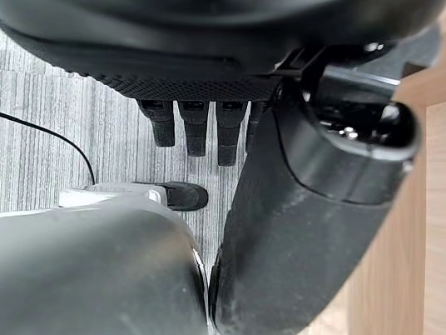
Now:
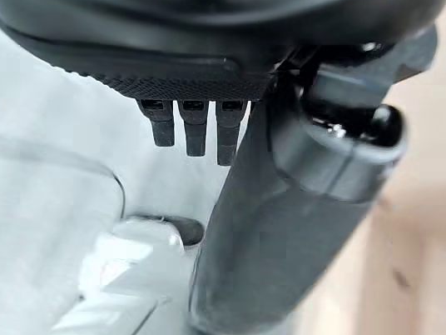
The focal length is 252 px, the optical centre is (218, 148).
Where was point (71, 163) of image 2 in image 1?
[36, 152]
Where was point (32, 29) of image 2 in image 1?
on the gripper
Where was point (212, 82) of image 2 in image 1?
on the gripper
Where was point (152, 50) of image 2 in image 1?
on the gripper
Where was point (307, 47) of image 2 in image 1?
on the gripper
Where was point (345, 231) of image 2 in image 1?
on the gripper
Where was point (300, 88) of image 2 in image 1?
on the gripper
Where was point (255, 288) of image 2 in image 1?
moved
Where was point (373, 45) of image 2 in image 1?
on the gripper
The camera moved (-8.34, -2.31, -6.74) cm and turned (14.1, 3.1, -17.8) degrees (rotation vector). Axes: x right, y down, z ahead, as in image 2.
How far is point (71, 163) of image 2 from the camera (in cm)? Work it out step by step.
In image 1: (36, 152)
Lens distortion: small
With the camera's turn undone = (36, 152) rotated by (-14.1, -3.1, 17.8) degrees = (11, 154)
Parallax in x = 11 − 71 = -60 px
Pixels from centre = 11 − 218 = -207 px
Depth = (focal length × move right − pixels from centre × move ahead) ÷ parallax = (252 × (-8.34) − (-207) × (-6.74)) ÷ (-60) = (-2101.68 − 1395.18) ÷ (-60) = -3496.86 ÷ (-60) = 58.3 cm
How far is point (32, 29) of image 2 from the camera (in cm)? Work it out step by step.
In image 1: it moves with the camera, so can't triangulate
Depth ≈ 5.1 cm
